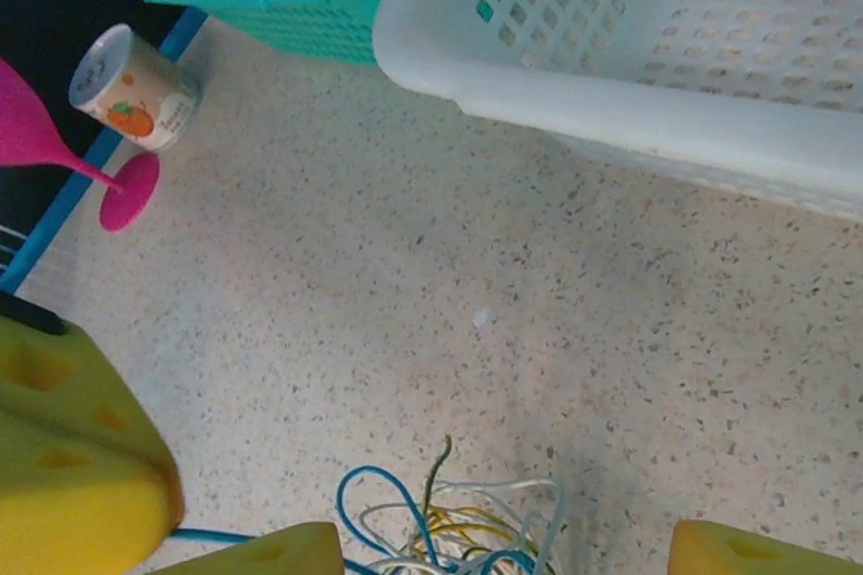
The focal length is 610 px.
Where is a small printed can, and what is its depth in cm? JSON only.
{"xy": [125, 84], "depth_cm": 44.4}
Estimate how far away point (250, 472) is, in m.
0.32
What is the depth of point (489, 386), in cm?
26.5
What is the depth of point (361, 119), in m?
0.38
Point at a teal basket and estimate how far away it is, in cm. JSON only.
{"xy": [302, 2], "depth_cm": 25.4}
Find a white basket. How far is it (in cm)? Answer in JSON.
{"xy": [675, 63], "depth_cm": 26.5}
